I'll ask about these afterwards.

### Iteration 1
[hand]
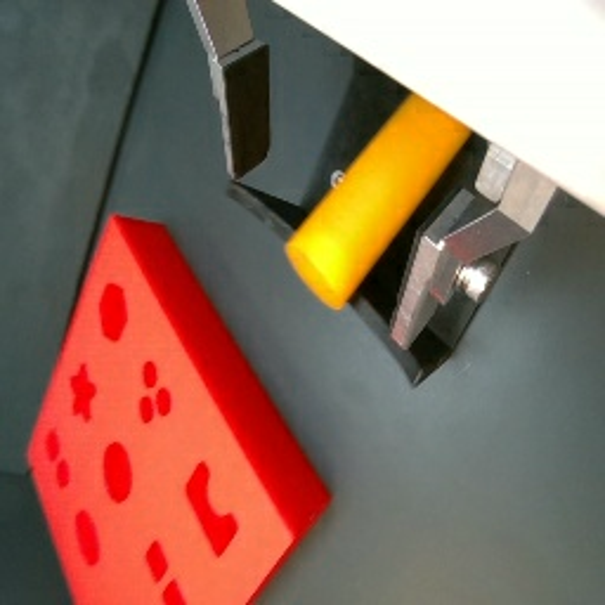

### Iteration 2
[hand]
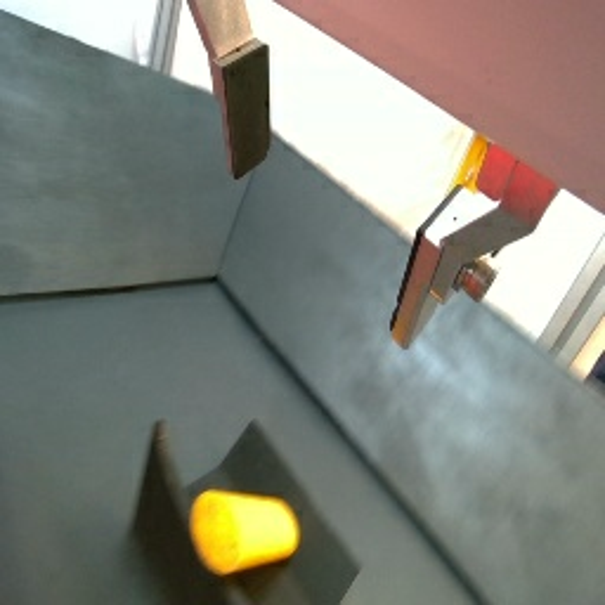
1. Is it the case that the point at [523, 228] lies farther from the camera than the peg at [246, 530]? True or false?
False
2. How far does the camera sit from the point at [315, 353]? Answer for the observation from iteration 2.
Roughly 44.4cm from the viewpoint.
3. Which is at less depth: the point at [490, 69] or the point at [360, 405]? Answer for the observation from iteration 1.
The point at [490, 69] is closest.
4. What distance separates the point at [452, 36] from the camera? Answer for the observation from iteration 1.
The camera is 6.5cm from the point at [452, 36].
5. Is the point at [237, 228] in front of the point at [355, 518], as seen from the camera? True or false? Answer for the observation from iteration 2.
False
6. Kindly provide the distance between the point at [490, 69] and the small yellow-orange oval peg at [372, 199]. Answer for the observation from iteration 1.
My estimate is 10.2cm.
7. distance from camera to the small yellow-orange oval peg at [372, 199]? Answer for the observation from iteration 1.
It's about 16.5cm away.
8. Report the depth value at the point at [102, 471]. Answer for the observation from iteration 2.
26.8cm or so.
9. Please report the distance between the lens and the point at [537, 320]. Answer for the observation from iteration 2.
Estimated at 48.3cm.
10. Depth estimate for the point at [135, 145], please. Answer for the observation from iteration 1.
Roughly 35.5cm from the viewpoint.
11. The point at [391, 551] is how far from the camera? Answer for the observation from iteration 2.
Close to 32.9cm.
